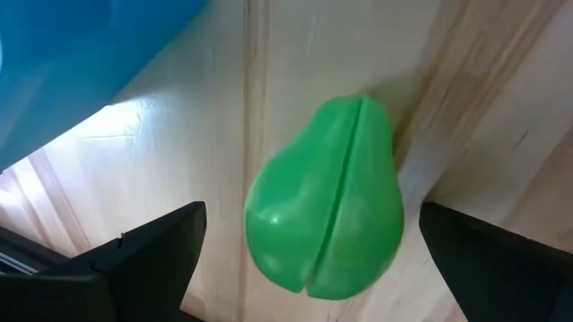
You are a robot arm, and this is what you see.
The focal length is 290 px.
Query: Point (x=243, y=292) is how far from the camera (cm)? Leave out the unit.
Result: 17.5
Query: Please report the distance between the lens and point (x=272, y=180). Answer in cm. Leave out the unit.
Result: 8.1
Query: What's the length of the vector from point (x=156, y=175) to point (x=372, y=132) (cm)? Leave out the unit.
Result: 11.3
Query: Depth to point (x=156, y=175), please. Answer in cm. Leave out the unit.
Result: 14.5
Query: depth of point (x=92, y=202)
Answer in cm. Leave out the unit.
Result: 18.0
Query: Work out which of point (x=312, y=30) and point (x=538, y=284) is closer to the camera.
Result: point (x=538, y=284)
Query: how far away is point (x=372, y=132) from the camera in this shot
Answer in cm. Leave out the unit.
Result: 7.4
